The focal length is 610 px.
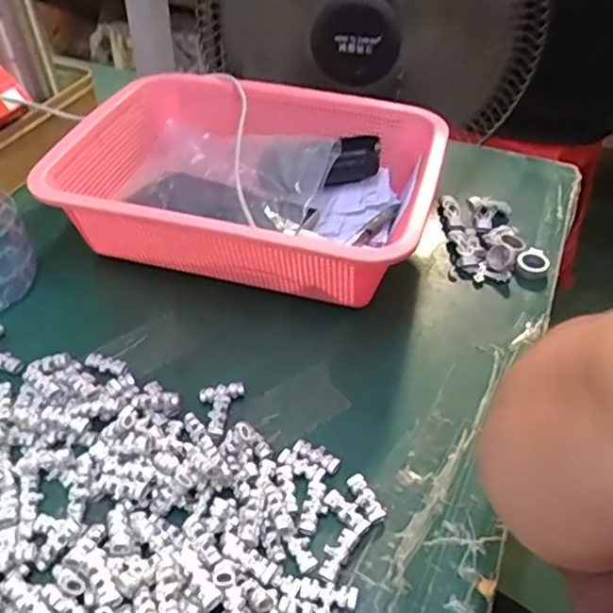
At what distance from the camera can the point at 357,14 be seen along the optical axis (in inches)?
24.75

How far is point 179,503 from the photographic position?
1.163 ft

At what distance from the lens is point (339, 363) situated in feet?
1.457

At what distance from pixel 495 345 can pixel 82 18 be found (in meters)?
1.936

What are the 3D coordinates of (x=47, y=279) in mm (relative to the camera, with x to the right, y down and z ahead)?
(-210, -22, 498)

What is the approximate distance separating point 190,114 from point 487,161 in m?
0.301

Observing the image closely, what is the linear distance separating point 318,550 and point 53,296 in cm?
29.2

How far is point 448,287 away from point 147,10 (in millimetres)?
386

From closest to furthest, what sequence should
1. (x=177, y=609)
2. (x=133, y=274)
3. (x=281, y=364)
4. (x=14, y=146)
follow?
1. (x=177, y=609)
2. (x=281, y=364)
3. (x=133, y=274)
4. (x=14, y=146)

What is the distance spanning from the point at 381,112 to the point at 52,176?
0.923 feet

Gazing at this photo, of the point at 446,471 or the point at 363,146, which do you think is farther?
the point at 363,146

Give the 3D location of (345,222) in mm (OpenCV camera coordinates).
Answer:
(34, -73, 529)

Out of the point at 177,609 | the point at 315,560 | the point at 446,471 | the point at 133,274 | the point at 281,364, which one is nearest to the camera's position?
the point at 177,609

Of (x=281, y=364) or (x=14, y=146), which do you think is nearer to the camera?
(x=281, y=364)

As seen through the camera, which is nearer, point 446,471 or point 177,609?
point 177,609

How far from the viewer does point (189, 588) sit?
1.015 ft

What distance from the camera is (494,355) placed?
449 mm

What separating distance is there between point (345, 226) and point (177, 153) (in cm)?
19.5

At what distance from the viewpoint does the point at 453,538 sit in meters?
0.349

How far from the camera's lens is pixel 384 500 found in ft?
1.208

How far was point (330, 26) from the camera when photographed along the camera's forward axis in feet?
2.125

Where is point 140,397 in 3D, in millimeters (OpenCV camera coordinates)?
(-108, 60, 401)

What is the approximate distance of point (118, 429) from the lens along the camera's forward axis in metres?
0.380
